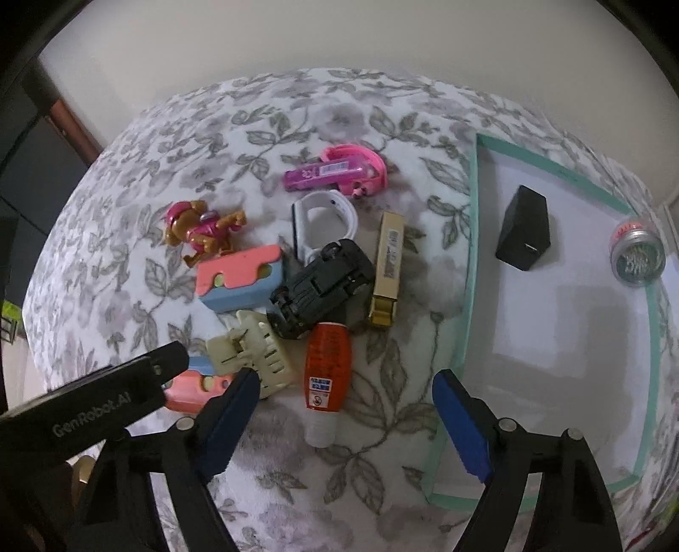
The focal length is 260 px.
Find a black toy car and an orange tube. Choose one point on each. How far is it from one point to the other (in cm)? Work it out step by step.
Black toy car: at (343, 269), depth ~ 15.2 cm
Orange tube: at (329, 349), depth ~ 14.9 cm
Gap in the image plane ~ 4.7 cm
Depth gap = 15.2 - 14.9 = 0.3 cm
Distance = sqrt(gap in the image plane**2 + depth gap**2) = sqrt(4.7**2 + 0.3**2) = 4.7 cm
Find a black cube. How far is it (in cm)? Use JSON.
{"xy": [524, 234], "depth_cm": 13.8}
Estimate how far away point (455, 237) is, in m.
0.185
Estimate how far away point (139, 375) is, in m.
0.069
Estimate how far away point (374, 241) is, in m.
0.191
